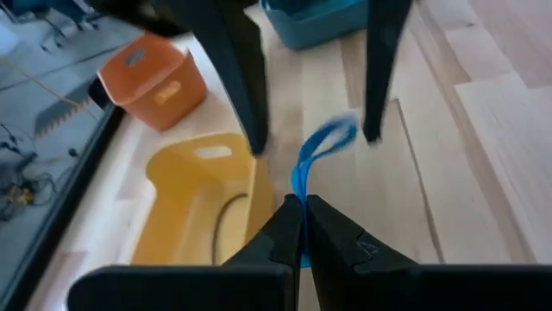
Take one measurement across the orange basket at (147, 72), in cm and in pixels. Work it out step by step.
Real size ≈ 9.4 cm
Edges: (123, 107), (190, 53)
Apparent size = sqrt((190 - 123)^2 + (107 - 53)^2) = 86 px
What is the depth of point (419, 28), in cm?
28.3
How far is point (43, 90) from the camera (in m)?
3.149
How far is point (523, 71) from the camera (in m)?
0.215
